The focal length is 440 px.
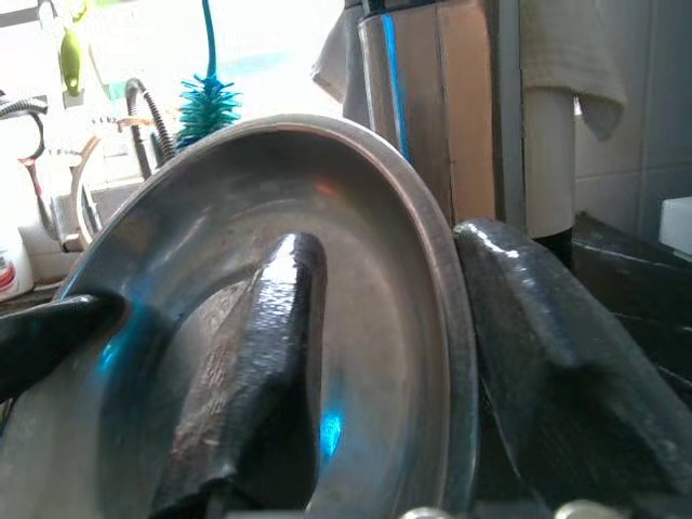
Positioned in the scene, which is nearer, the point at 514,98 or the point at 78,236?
the point at 514,98

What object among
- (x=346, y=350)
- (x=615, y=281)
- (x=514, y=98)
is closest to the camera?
(x=346, y=350)

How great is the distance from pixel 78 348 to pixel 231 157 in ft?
0.346

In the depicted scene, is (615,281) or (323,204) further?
(615,281)

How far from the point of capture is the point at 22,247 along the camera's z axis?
2.001 ft

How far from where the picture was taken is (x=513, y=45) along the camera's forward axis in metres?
0.273

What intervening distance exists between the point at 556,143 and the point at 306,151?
1.033 feet

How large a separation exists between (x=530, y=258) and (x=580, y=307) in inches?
0.49

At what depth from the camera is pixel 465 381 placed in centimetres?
7.3

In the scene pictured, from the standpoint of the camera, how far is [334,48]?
388mm

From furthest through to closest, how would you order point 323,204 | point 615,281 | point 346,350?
point 615,281 > point 323,204 > point 346,350

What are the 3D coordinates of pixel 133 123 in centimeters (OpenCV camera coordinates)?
(-25.1, -15.2, 51.4)

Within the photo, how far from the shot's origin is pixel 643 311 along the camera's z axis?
0.321 meters

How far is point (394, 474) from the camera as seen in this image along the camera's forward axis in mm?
105

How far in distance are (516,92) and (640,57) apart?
1.062ft

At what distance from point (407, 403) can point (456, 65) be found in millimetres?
237

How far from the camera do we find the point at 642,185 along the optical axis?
0.520 meters

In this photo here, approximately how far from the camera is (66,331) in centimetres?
17.5

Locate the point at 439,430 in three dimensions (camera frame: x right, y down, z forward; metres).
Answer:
(0.017, 0.032, 0.077)

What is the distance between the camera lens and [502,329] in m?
0.069

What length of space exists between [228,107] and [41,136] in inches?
13.98

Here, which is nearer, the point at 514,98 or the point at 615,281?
the point at 514,98

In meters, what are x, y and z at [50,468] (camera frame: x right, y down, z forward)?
(-0.115, 0.085, 0.169)
